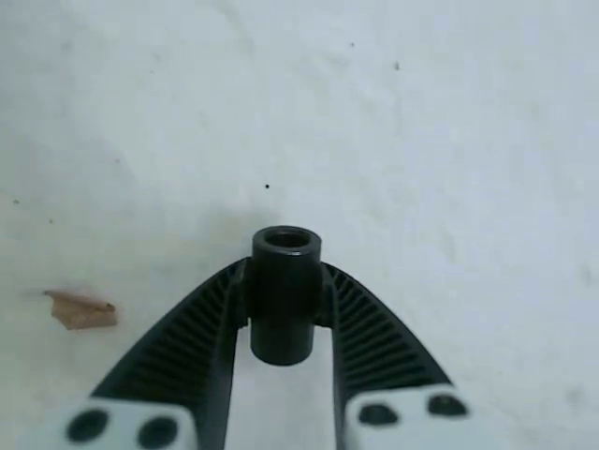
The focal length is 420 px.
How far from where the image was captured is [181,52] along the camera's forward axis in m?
0.126

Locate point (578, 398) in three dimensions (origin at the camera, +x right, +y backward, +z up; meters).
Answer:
(0.094, -0.148, -0.061)

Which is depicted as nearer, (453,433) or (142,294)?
(453,433)

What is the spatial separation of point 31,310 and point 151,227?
0.152 ft

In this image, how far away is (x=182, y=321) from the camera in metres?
0.101

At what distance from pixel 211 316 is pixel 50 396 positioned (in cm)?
7.6

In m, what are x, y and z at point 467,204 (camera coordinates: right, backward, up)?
(0.050, -0.135, 0.007)

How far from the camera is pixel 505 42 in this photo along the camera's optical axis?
0.427 feet

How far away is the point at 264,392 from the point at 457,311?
0.226 ft

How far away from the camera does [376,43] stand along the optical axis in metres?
0.128

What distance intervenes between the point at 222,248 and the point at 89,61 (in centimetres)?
6.8

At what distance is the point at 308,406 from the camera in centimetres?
14.2

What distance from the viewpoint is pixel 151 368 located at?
0.285ft

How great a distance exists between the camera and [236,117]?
12.9 centimetres

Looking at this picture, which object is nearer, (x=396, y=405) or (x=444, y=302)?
(x=396, y=405)

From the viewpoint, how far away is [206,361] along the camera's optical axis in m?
0.091
